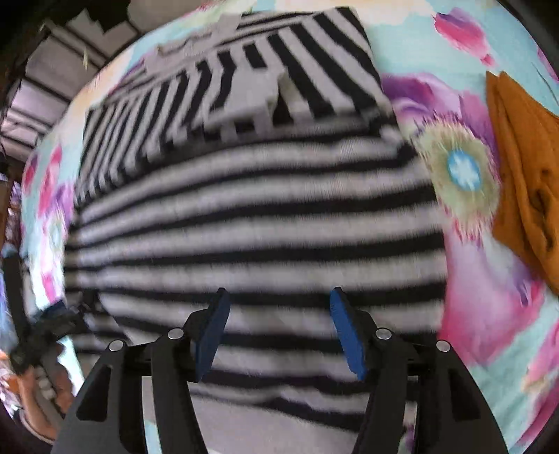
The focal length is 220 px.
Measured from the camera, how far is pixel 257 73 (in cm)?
14.0

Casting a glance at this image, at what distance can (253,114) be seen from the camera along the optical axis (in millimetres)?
137

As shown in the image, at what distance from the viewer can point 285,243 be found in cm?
11.8

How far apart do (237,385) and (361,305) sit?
0.091 metres

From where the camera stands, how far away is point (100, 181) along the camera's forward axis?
17.3 cm

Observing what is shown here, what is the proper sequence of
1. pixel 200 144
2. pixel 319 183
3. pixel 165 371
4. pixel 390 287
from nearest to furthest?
pixel 165 371 < pixel 390 287 < pixel 319 183 < pixel 200 144

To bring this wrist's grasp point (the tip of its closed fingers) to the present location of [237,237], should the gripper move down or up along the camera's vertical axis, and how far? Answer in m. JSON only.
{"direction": "up", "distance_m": 0.036}

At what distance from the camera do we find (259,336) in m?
0.112

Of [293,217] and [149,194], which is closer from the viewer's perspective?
[293,217]

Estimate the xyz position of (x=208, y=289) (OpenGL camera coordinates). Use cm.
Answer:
(-4.5, -3.3, -12.5)

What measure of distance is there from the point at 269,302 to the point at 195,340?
0.052 metres

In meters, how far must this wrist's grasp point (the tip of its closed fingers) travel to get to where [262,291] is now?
0.018

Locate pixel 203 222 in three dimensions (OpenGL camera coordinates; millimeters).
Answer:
(-50, 9, -133)

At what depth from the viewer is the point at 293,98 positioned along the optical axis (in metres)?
0.127

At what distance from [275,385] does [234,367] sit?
1.07 inches

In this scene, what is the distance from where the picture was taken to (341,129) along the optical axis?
4.74 inches

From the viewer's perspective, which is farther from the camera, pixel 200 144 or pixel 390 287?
pixel 200 144

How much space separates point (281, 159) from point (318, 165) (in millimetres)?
24

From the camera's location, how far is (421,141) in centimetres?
11.3

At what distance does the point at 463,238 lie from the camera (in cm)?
9.7

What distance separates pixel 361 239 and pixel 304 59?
152 millimetres

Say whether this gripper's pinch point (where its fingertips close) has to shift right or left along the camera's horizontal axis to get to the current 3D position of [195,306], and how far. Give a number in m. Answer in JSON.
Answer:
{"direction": "left", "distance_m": 0.056}

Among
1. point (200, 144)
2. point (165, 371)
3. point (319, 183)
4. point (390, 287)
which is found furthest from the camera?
point (200, 144)

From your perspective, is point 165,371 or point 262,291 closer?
point 165,371

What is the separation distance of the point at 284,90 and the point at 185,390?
0.576 ft

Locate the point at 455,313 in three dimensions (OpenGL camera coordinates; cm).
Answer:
(10.6, -4.6, -9.1)

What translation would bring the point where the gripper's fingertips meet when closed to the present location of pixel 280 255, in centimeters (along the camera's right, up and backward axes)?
(-0.1, 2.6, 1.2)
